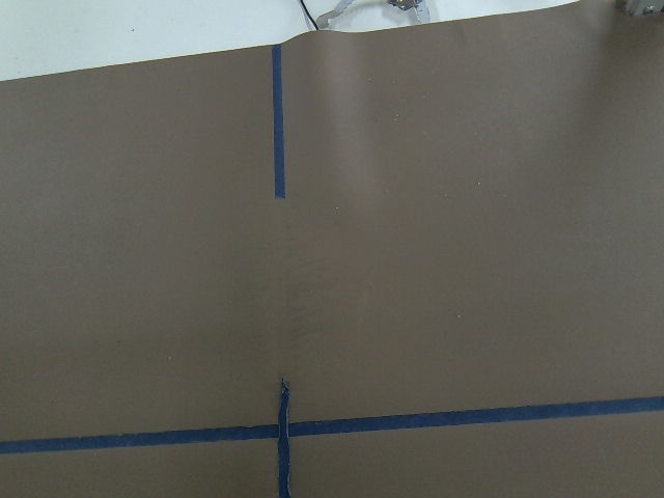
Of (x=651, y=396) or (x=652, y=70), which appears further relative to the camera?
(x=652, y=70)

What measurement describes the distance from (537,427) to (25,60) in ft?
2.679

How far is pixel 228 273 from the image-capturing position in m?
0.433

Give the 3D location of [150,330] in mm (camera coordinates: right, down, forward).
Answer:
(-158, 68, 420)

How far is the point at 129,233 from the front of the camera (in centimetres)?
46.0

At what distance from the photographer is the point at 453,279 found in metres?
0.408

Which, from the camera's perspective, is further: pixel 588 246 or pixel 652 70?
pixel 652 70

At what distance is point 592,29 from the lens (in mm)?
492

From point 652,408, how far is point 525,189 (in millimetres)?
199

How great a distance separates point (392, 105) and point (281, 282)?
212 mm

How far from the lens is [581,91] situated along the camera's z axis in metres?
0.465

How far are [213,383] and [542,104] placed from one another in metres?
0.397

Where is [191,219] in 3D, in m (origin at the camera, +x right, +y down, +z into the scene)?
(-0.134, -0.031, 0.459)

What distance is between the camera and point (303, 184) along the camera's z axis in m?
0.460

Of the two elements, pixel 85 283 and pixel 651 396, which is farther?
pixel 85 283

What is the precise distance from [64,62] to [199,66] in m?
0.304

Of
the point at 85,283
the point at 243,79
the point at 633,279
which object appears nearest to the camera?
the point at 633,279

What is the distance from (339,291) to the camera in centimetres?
41.5

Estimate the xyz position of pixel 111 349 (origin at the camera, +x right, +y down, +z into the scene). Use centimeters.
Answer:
(-19.1, 8.4, 41.8)

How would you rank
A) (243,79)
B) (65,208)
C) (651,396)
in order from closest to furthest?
(651,396), (65,208), (243,79)

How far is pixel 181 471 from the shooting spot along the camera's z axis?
37.4 centimetres

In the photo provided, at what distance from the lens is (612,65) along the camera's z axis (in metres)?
0.472

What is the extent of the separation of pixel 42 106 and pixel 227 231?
28.1cm
